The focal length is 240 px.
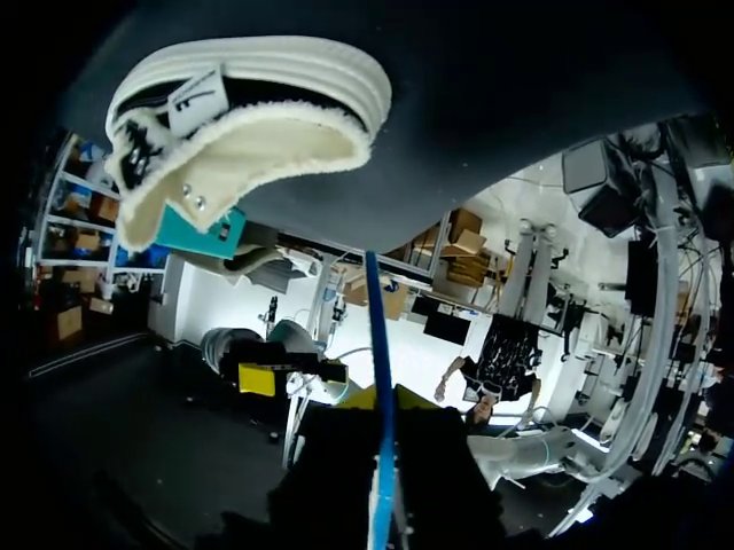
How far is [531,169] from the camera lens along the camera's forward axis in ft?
3.114

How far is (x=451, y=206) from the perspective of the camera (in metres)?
0.249

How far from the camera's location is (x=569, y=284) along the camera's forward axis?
2449 mm

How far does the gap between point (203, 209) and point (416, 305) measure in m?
3.129

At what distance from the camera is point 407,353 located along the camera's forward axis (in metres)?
3.393

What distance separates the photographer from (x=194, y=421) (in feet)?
8.114

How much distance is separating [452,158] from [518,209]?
1.642 metres

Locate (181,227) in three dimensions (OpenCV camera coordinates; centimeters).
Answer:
(-41.7, -13.6, 35.6)

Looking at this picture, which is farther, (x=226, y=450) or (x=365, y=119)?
(x=226, y=450)

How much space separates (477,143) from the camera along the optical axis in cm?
12.9

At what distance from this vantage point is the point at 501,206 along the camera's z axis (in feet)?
4.975

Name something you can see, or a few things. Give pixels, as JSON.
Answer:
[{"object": "insole", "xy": [379, 367]}]

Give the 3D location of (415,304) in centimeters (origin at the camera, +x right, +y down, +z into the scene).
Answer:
(44.0, 14.8, 320.0)

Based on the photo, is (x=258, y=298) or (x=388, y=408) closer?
(x=388, y=408)

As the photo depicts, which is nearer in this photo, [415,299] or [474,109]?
[474,109]

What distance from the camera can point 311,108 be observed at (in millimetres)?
77

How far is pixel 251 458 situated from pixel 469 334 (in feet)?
12.044

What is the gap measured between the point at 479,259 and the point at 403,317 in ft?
4.228
